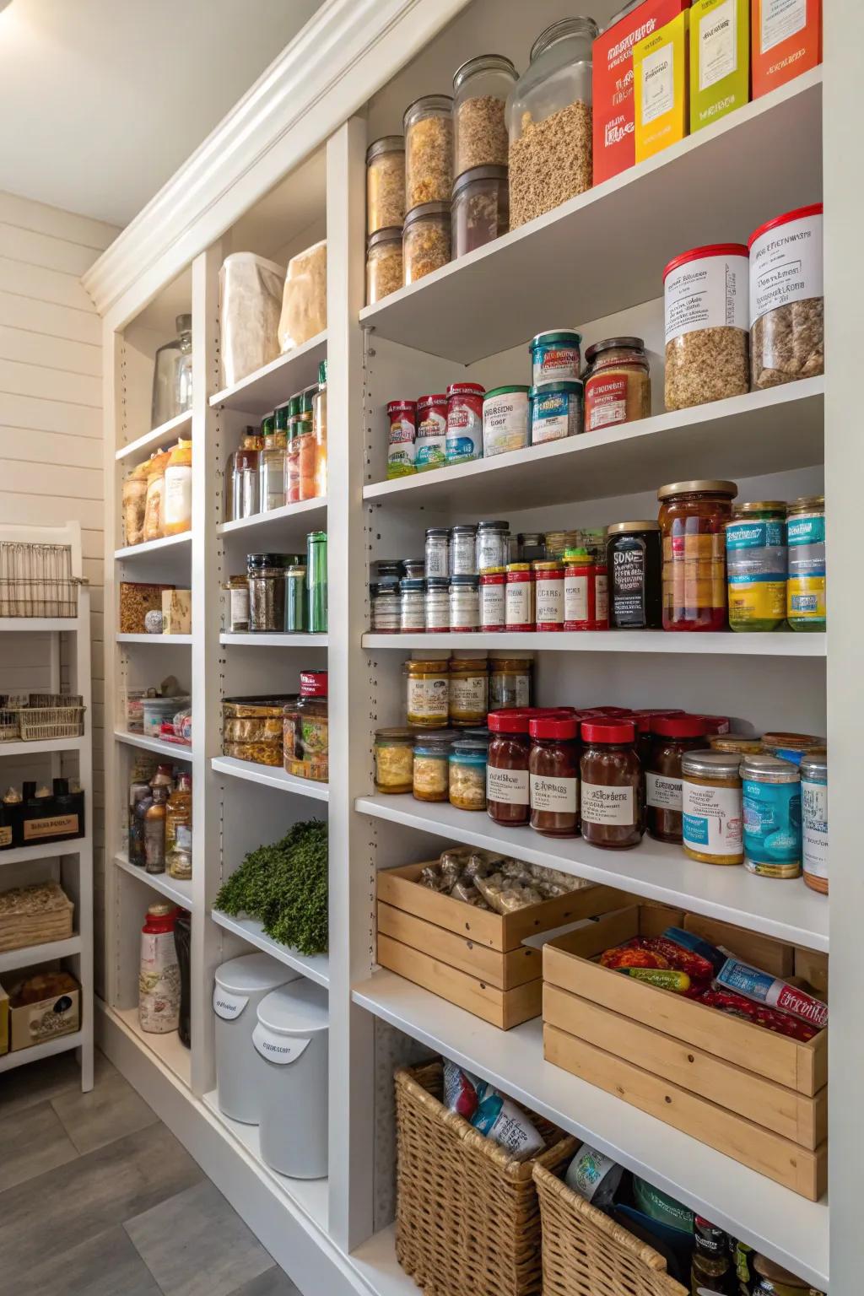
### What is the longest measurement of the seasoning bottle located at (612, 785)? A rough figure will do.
about 7 inches

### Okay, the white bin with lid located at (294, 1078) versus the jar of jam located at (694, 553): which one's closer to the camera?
the jar of jam

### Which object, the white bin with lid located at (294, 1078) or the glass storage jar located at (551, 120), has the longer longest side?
the white bin with lid

